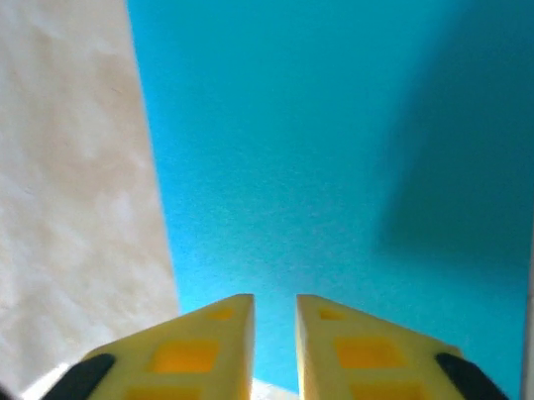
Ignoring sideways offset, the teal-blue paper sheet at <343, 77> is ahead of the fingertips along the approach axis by 1.3 centimeters.
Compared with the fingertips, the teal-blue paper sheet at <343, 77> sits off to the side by 1.4 centimeters right.
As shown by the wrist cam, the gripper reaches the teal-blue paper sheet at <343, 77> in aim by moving up.
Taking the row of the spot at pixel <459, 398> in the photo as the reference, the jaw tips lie above it.
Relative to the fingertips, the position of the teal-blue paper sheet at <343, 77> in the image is higher.
